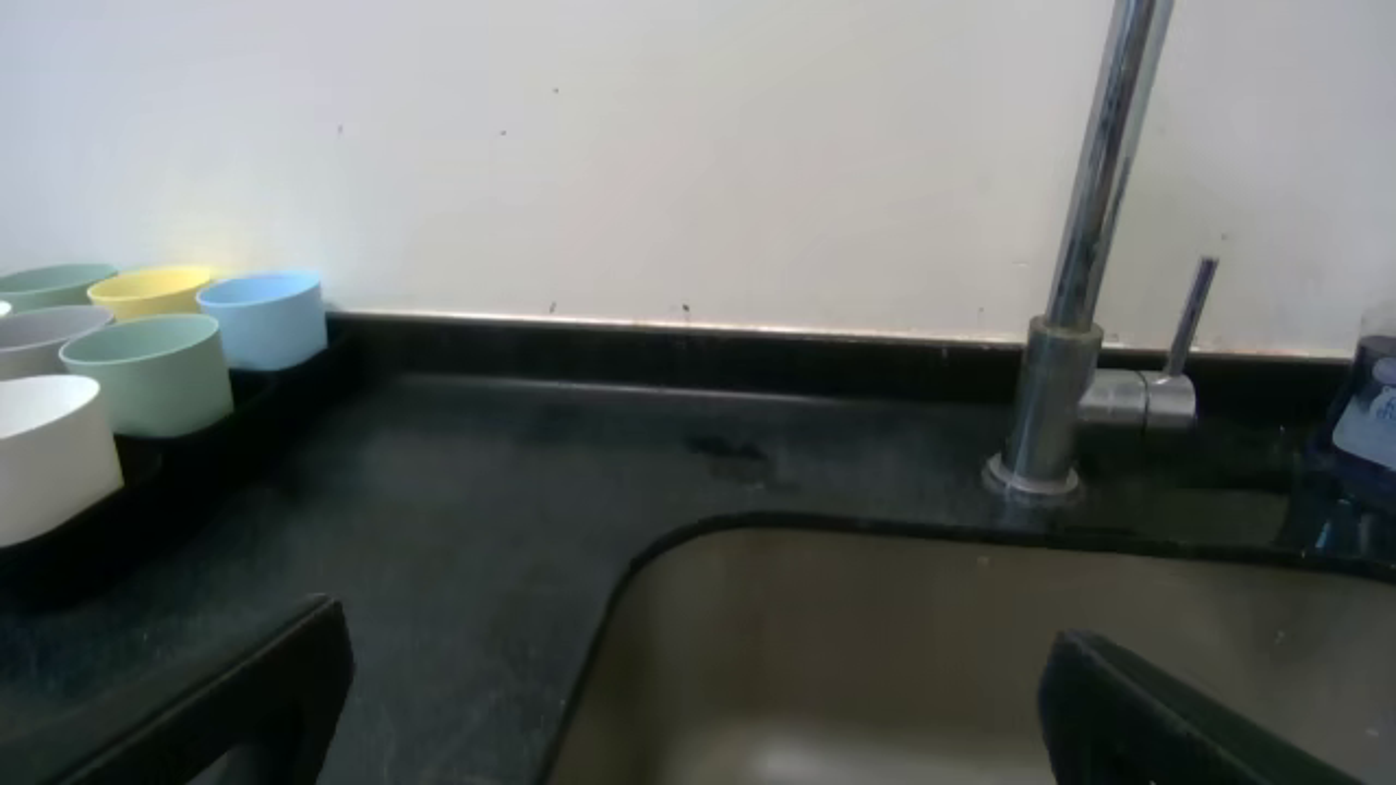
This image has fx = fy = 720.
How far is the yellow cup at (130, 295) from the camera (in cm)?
46.4
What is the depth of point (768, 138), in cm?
46.0
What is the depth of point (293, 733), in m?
0.09
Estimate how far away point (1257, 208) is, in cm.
44.0
